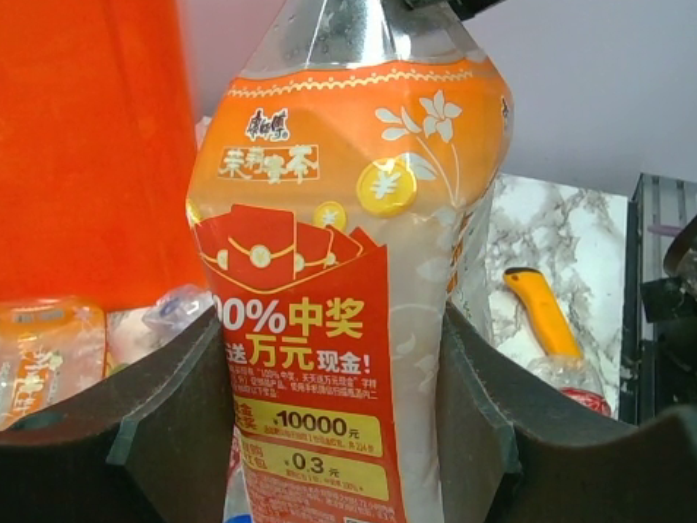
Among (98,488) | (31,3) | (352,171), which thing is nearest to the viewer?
(98,488)

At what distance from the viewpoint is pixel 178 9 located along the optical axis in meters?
0.421

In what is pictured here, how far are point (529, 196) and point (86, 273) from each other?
1.668ft

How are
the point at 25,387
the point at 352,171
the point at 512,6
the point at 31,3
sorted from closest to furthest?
the point at 352,171
the point at 31,3
the point at 25,387
the point at 512,6

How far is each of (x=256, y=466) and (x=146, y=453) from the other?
0.067 m

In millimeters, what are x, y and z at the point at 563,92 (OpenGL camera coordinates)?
(268, 210, -698)

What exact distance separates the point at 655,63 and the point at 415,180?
0.671 m

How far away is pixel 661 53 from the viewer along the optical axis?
0.634 metres

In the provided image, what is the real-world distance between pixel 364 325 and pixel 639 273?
1.856ft

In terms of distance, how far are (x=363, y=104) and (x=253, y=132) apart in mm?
23

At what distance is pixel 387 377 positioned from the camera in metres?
0.120

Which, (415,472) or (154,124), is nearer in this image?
(415,472)

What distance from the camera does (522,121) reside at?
0.739m

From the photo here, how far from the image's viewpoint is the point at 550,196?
70.9 cm

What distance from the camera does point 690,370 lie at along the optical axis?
0.479 metres

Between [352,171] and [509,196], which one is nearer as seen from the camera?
[352,171]

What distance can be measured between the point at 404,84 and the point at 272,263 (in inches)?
1.74

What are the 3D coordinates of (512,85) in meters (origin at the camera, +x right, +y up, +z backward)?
(0.209, 0.224, -0.716)

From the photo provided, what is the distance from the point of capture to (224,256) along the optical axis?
0.120 m

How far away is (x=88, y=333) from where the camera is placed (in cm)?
46.8

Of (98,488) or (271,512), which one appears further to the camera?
(271,512)

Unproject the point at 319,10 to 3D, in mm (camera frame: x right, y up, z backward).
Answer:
(-6, 54, -121)

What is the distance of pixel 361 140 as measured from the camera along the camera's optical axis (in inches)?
4.26
